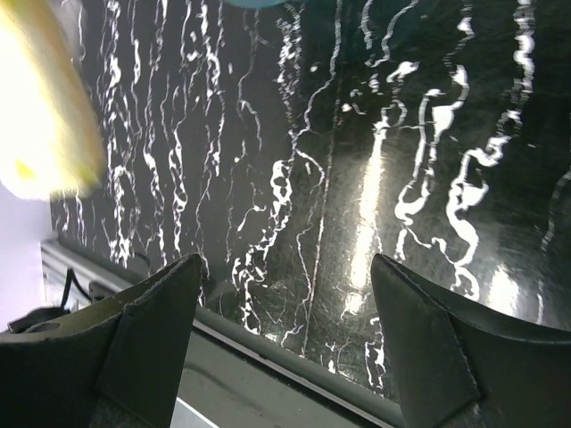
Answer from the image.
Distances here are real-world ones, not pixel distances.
the point at (322, 235) ↔ the point at (412, 313) distance:
23.3 centimetres.
farther item, the point at (412, 313) vs the point at (78, 61):
The point at (78, 61).
the point at (342, 405) or the point at (462, 71) in front:
The point at (462, 71).
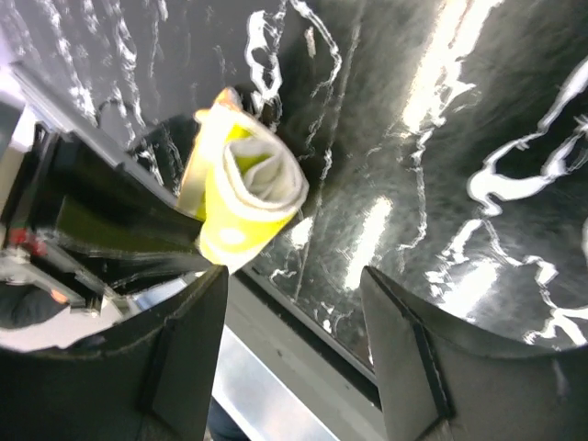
the point at (115, 107) ↔ the point at (149, 84) distance:
9.8 centimetres.
farther item, the point at (535, 18) vs the point at (403, 81):
The point at (403, 81).
the point at (508, 259) or the point at (149, 84) in front:
The point at (508, 259).
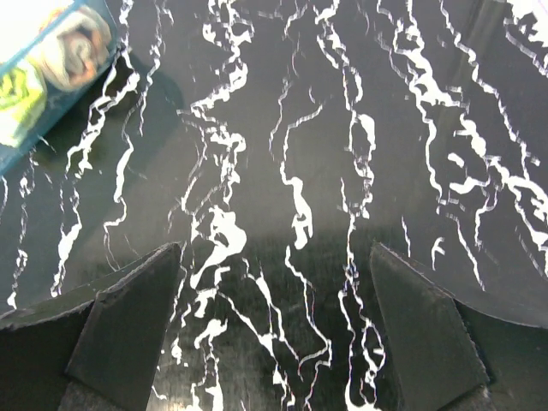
the point at (308, 295) ↔ the point at (295, 133) distance:
12.4 centimetres.
farther item, the point at (26, 334) vs the point at (400, 194):
The point at (400, 194).
the point at (295, 133) or the point at (308, 295) in front:
The point at (308, 295).
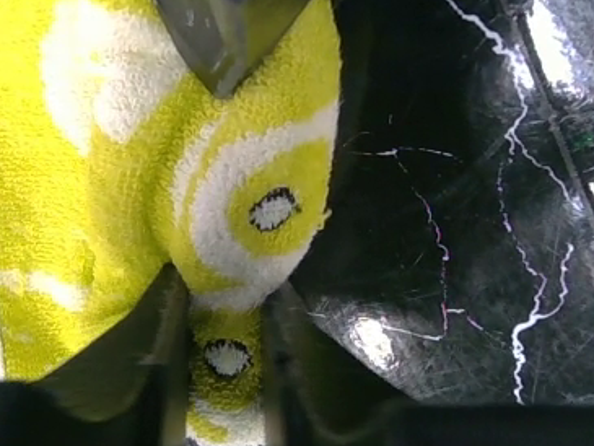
the point at (158, 93) ↔ the point at (179, 394) distance:
5.2 centimetres.
farther item, the point at (441, 166) vs the point at (179, 394):
The point at (441, 166).
the point at (2, 231) or the point at (321, 139) in front:
The point at (321, 139).
